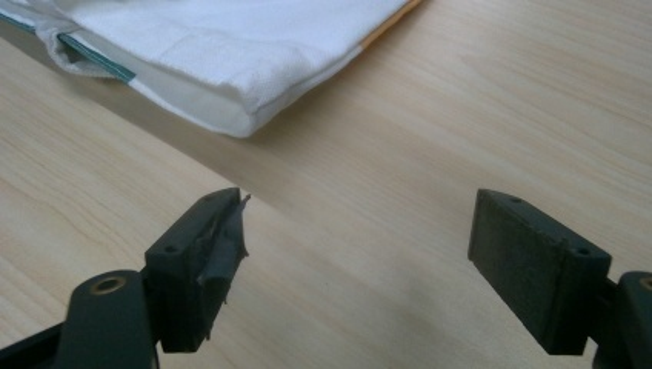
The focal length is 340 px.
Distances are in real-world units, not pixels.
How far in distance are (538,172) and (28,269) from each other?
0.723 feet

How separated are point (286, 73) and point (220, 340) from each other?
10.2 centimetres

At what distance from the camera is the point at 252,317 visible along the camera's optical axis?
123 millimetres

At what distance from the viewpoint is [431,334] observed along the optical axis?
0.398 ft

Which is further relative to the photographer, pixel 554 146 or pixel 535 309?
pixel 554 146

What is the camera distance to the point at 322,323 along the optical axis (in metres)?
0.122

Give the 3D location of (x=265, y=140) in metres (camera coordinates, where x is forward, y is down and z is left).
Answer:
(0.161, -0.021, 0.029)

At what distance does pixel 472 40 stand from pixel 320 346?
0.185m

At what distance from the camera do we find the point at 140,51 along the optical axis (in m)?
0.138

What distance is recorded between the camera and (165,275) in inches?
2.48

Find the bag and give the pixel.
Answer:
(214, 62)

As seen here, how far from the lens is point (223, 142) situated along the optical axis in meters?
0.159

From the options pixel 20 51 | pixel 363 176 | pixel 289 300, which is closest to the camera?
pixel 289 300

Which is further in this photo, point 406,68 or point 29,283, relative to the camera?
point 406,68

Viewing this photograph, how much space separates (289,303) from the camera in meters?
0.126

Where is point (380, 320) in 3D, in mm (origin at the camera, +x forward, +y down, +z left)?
(123, 50, -20)

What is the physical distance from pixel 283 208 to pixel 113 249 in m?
0.070

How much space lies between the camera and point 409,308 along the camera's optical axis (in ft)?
0.411
